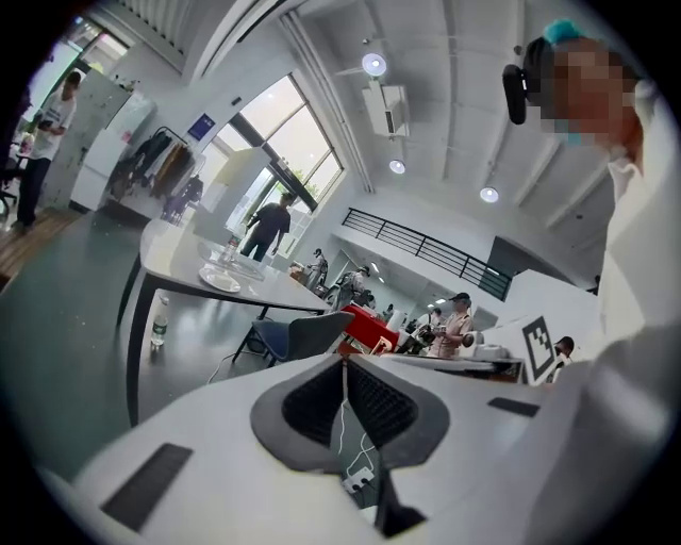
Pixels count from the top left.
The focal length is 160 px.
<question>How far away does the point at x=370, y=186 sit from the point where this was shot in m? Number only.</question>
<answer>5.68</answer>
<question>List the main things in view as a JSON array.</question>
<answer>["people", "tables", "chair", "plastic bottle", "clothes on a rack", "windows", "ceiling lights", "black railing", "white cable", "gripper jaws"]</answer>
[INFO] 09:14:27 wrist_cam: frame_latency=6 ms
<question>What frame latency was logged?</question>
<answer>The logged frame latency was 6 ms.</answer>
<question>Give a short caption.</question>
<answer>Fisheye view of a busy, bright workspace</answer>
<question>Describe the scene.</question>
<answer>A fisheye view shows a bright indoor workspace with a high white ceiling, tall windows and a black railing on an upper level. Several people stand around the room, and one with a blurred face is close by on the right. Dark gripper jaws are in the foreground, with a table, a chair and a rack of clothes beyond.</answer>
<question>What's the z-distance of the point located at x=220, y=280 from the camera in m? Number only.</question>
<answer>0.46</answer>
